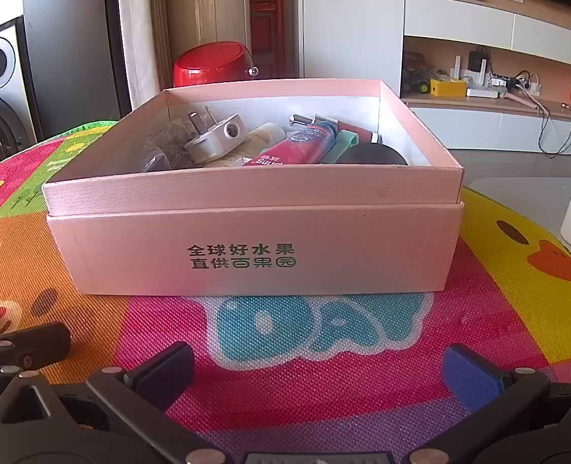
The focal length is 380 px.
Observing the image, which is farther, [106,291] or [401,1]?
[401,1]

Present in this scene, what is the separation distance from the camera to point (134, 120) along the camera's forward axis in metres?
0.26

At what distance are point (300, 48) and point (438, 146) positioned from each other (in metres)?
1.51

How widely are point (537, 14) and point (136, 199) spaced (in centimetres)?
228.2

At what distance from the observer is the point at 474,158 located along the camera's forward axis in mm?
1709

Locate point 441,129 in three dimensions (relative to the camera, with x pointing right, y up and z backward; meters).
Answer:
(0.749, 0.514, -1.701)

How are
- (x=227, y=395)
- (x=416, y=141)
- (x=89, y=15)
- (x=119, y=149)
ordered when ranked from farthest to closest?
(x=89, y=15), (x=119, y=149), (x=416, y=141), (x=227, y=395)

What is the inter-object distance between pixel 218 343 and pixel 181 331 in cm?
2.1

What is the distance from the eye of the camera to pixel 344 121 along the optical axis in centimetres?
32.6

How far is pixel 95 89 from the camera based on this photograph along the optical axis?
1066 mm

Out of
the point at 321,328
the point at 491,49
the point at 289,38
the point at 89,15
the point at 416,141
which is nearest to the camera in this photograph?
the point at 321,328

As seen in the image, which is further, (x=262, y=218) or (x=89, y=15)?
(x=89, y=15)

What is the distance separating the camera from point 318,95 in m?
0.32

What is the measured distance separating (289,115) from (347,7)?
4.499 feet

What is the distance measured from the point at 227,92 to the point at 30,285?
0.23 metres

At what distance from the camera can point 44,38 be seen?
0.94 meters

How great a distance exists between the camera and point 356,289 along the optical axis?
7.07 inches

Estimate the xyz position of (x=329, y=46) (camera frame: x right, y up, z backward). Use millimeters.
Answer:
(174, 796, -1479)

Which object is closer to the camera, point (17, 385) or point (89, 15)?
point (17, 385)

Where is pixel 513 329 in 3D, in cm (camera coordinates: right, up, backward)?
(10.9, -4.6, -15.5)

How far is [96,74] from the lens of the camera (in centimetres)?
104.1

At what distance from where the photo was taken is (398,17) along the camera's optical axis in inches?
55.15

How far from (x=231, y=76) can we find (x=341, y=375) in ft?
3.56
